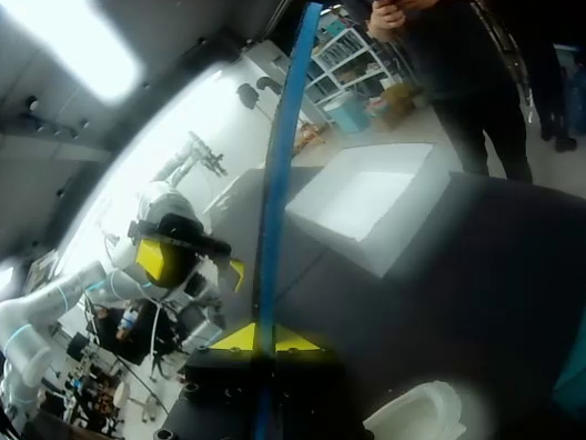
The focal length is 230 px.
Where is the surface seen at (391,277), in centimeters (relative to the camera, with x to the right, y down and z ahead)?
(18.2, 10.1, 39.5)

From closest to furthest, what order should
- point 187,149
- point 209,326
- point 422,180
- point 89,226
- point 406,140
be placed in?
1. point 422,180
2. point 187,149
3. point 209,326
4. point 406,140
5. point 89,226

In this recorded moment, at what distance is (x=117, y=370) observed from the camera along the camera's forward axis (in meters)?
2.983

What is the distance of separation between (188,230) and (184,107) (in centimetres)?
462.1

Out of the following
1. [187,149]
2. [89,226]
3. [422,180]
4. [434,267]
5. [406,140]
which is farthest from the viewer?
[89,226]

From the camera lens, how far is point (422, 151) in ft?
1.393

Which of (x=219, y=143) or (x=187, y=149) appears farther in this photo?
(x=219, y=143)

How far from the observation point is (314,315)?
453 millimetres

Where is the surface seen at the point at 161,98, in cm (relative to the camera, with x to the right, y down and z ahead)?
(-247.0, -245.8, 361.3)

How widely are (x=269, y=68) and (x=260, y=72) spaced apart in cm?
21.9

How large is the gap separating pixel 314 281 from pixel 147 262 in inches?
16.21

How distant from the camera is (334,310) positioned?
0.428 meters

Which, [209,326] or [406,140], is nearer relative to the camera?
[209,326]

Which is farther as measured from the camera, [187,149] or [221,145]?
[221,145]

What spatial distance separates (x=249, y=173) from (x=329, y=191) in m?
1.924

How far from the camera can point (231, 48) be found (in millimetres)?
3913

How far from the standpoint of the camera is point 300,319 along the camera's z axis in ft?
1.543

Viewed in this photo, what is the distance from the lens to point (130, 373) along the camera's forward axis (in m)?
2.628

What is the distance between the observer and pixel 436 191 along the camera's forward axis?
16.79 inches

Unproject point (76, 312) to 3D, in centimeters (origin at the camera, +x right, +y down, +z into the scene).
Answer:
(-431.2, 178.1, 288.5)

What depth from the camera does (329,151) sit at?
3925 mm

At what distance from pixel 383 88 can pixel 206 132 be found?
10.628ft

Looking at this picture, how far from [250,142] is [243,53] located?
2091 mm
